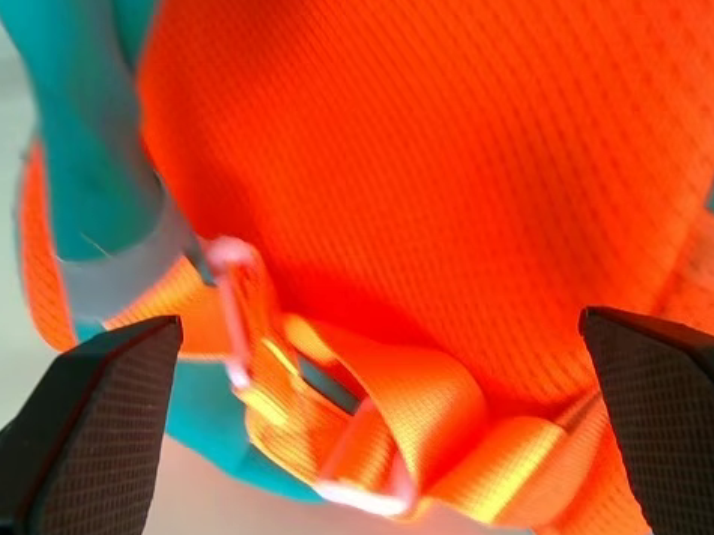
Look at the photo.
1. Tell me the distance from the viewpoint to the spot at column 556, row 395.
Around 11.3 centimetres.
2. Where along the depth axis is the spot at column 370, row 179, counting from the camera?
Looks like 13.4 centimetres.
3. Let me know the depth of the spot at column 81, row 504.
The depth is 6.4 centimetres.
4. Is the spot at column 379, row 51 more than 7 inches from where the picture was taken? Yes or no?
No
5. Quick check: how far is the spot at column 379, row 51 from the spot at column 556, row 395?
Around 7.8 centimetres, point to point.
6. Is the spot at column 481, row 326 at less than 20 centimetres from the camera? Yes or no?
Yes
